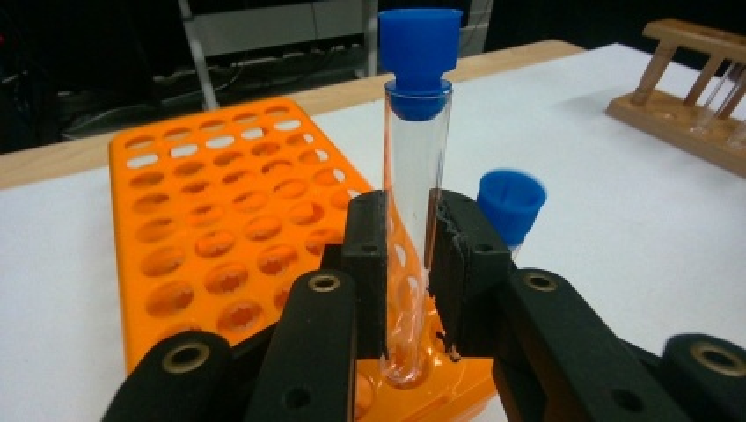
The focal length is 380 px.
Q1. If the image is read out row by row starting from the top, is the test tube at 417,30 reached before the blue cap at 511,197?
A1. yes

Q2. If a second camera were placed far out along the first camera's view direction, facing back at it, which object would it see as closer, the test tube at 417,30 or the blue cap at 511,197?
A2. the blue cap

Q3. Using top-left origin pixel coordinates, which of the test tube at 417,30 or the blue cap at 511,197 has the minimum vertical coordinate?
A3. the test tube

Q4. Would the blue cap at 511,197 need a longer hook than the test tube at 417,30 to pull it in to the camera?
A4. yes

